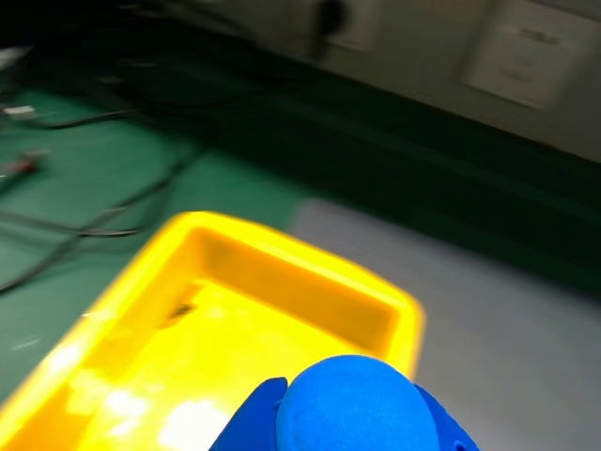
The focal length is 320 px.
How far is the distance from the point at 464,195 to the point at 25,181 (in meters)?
0.292

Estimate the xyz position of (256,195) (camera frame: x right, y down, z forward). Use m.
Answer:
(-0.028, -0.023, 0.216)

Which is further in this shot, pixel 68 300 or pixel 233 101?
pixel 233 101

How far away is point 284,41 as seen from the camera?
318 mm

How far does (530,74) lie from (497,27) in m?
0.045

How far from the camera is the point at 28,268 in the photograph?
16.7cm

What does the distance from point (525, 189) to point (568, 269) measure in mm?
71

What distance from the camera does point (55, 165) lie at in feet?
0.704

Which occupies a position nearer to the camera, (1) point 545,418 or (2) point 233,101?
(1) point 545,418

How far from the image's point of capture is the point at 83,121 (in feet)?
0.799

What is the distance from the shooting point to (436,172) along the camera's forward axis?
249 millimetres

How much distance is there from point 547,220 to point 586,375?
10.9cm

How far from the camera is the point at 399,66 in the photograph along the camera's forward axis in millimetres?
291

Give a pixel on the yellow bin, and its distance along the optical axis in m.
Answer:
(282,258), 0.141 m

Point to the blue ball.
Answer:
[349, 407]

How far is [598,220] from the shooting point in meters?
0.234

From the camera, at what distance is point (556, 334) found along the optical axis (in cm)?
17.5

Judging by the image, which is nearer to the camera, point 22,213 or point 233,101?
point 22,213

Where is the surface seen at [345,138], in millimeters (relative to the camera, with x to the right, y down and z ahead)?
(38, -74, 265)
